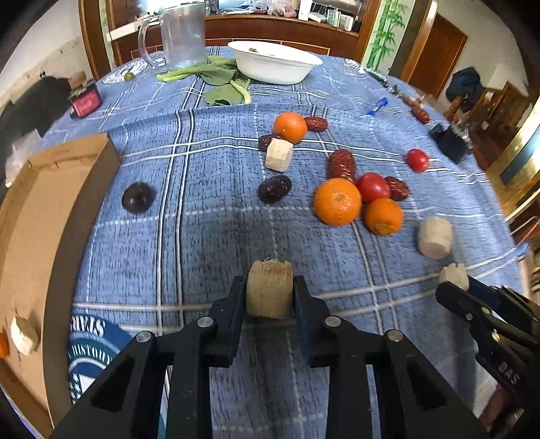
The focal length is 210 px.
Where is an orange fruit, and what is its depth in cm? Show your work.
Position in the image: (338, 200)
Edge pixels: (337, 178), (337, 226)
Size in pixels = 226 - 178 = 48 px
Physical size: about 3.5 cm
Depth = focal length * physical size / size in pixels = 210 * 3.5 / 48 = 15.3 cm
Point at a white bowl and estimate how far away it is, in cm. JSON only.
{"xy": [274, 63], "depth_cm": 21.8}
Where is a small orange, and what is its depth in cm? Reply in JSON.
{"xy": [289, 124], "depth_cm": 17.8}
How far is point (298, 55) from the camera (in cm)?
27.1
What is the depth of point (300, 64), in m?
0.222
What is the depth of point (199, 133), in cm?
19.8
